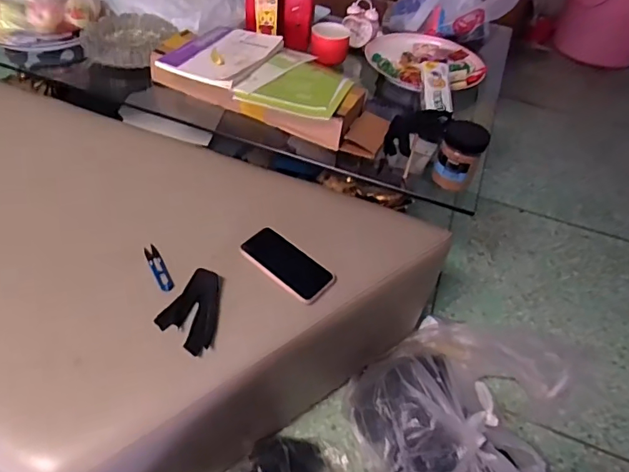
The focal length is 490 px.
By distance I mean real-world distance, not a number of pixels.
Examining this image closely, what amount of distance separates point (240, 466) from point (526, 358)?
65.6 centimetres

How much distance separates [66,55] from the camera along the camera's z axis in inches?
53.87

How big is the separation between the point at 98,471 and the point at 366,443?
544 mm

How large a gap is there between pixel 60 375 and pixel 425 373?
654mm

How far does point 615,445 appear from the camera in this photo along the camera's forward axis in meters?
1.128

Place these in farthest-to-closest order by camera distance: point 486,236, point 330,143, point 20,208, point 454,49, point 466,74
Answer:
1. point 486,236
2. point 454,49
3. point 466,74
4. point 330,143
5. point 20,208

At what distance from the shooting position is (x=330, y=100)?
981mm

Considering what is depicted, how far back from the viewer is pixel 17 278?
74.7cm

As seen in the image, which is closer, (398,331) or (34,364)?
(34,364)

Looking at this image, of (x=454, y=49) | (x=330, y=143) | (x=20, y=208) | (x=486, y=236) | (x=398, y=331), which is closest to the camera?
(x=20, y=208)

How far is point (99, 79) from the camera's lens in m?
1.144

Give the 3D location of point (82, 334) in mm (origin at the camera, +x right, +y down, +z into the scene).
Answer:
(-331, 140, 693)

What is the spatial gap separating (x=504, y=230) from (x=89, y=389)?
1.337 metres

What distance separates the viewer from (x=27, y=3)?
1104 millimetres

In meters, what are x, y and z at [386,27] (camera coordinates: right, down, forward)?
(0.223, -0.649, 1.504)

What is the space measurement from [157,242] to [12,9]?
2.534 ft

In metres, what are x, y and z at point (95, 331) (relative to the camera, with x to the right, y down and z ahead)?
(-0.315, 0.136, 0.696)

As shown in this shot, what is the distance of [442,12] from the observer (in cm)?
136.7

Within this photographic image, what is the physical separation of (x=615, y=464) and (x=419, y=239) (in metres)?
0.676

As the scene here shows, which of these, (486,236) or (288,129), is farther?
(486,236)

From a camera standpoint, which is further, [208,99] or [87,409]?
[208,99]

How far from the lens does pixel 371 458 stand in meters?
0.991

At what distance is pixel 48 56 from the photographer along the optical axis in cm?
133.1
